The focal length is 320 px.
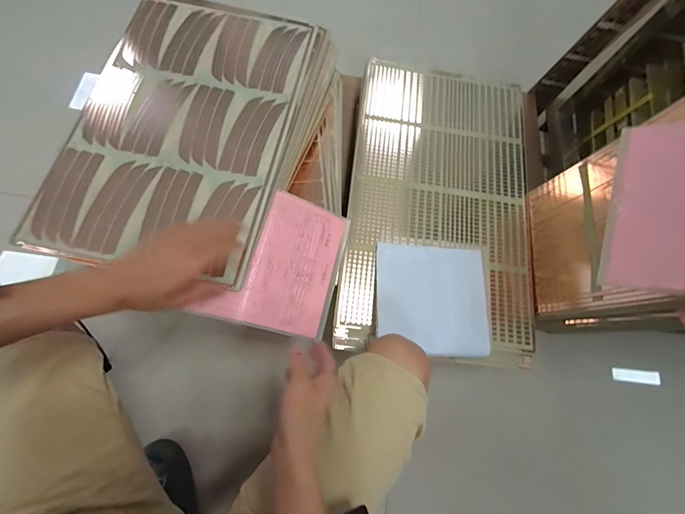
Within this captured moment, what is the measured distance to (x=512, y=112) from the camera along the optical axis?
0.752 meters

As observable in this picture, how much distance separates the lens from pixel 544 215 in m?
0.640

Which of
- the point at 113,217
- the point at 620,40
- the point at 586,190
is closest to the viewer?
the point at 113,217

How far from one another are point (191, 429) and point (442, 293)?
0.614 meters

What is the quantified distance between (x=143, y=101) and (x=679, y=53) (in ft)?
3.391

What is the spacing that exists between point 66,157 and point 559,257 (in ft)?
2.842

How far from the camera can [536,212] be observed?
0.662 meters

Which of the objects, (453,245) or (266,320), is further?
(453,245)

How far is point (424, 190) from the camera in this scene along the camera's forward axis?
672 mm

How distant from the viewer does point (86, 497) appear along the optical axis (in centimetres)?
39.2

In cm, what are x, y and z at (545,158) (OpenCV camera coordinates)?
(52.5, -25.4, 81.7)

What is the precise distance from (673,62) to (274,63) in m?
0.794

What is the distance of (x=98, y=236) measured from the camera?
472 mm

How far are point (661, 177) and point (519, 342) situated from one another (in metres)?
0.333

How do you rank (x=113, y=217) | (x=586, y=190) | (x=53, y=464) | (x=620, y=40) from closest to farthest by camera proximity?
(x=53, y=464)
(x=113, y=217)
(x=586, y=190)
(x=620, y=40)

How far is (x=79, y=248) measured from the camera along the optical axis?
1.516 ft

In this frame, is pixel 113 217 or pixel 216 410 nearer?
pixel 113 217

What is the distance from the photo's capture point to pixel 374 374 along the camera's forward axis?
427 millimetres

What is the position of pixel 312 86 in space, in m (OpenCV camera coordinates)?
(-0.055, -0.313, 0.584)

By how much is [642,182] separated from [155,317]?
93.0cm

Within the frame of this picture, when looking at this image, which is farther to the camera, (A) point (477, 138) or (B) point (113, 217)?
(A) point (477, 138)

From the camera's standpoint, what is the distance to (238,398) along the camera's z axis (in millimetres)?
732

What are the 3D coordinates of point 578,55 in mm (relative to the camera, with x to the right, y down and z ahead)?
(539, -458, 722)
